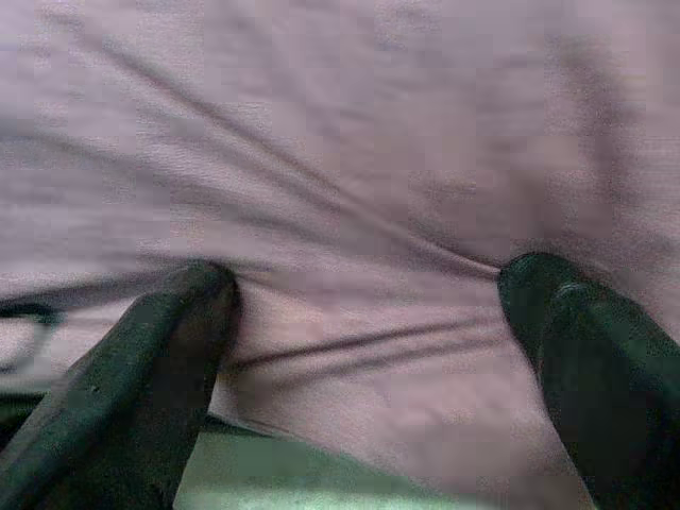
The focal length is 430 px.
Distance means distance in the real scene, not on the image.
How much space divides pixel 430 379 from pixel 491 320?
0.020 m

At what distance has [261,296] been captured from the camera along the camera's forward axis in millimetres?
101

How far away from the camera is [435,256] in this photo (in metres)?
0.097

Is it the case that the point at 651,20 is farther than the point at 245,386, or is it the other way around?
the point at 245,386

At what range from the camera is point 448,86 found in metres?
0.081

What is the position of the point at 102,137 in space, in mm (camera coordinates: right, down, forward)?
(-49, -23, 88)

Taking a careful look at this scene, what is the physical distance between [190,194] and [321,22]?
44mm

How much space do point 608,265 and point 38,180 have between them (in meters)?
0.123

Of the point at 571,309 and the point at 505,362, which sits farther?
the point at 505,362

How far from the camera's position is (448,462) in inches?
3.71

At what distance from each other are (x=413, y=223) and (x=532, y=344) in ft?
0.112

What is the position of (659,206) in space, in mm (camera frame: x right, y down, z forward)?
(60, -8, 81)

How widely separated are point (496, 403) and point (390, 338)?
0.087ft

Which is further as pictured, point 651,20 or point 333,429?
point 333,429

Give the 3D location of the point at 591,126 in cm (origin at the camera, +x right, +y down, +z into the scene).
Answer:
(4.7, -2.3, 8.2)

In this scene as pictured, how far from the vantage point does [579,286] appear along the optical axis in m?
0.076

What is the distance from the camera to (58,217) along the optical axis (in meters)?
0.095

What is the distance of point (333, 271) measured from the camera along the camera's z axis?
9.8 cm

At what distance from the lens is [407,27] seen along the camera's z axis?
83 millimetres

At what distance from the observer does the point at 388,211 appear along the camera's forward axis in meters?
0.092

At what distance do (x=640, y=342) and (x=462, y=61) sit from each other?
0.056m
